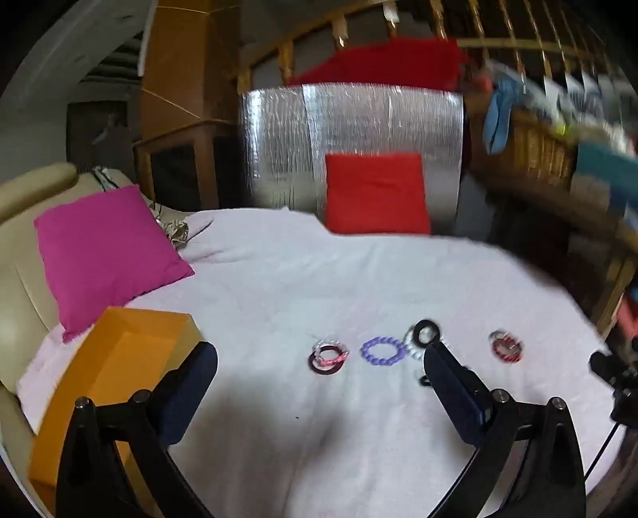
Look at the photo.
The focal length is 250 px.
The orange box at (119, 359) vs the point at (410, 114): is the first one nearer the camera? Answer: yep
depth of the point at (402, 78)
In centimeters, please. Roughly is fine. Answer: I'd estimate 74 centimeters.
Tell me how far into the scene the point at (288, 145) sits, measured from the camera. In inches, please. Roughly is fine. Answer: Around 38 inches.
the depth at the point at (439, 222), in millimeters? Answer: Maybe 1033 millimeters.
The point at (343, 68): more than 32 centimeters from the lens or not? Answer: yep
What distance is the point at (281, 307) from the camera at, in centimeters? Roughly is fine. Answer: Somewhere near 42 centimeters.
